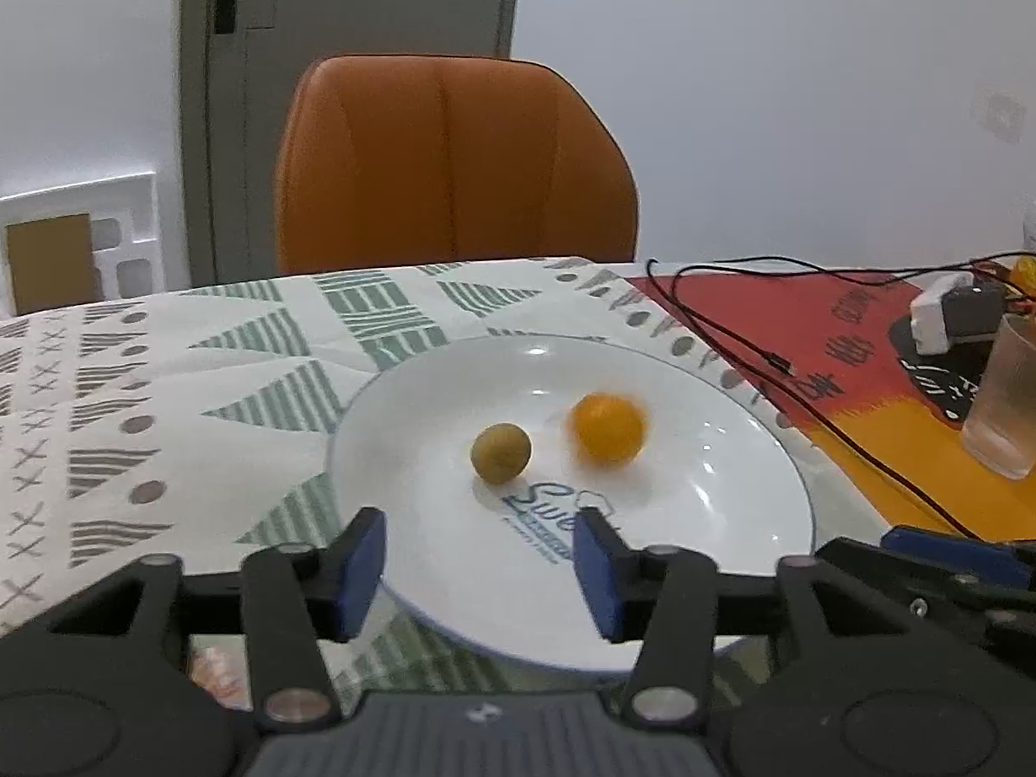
The vertical direction in the picture that takes the small orange fruit at (608, 428) to the white plate at (477, 557) is down.
Sliding the frosted cup over to the white plate at (477, 557) would move it in the image in this vertical direction: down.
To be in the horizontal centre of the wrist-camera image, the frosted cup would need to be nudged to the left.
Carrying the frosted cup to the white plate at (477, 557) means a horizontal move to the left in the frame.
If the frosted cup were picked up and set down at the small orange fruit at (608, 428), it would have traveled across the image to the left.
